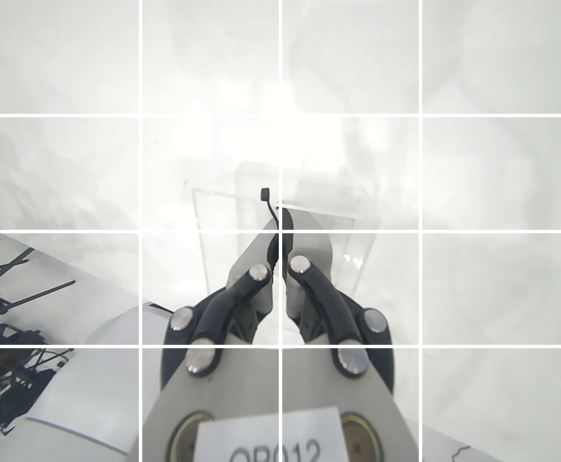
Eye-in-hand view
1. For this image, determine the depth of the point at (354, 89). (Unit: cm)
9.9
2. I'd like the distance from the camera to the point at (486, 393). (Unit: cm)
16.7
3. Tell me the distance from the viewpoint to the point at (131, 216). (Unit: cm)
18.5
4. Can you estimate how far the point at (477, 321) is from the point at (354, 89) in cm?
17.4
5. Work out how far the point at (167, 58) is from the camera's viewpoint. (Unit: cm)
11.4
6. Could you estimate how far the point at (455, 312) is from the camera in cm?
14.0
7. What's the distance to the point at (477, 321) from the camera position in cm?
13.9
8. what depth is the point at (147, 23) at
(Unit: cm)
10.8
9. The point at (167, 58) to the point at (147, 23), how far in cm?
1.8
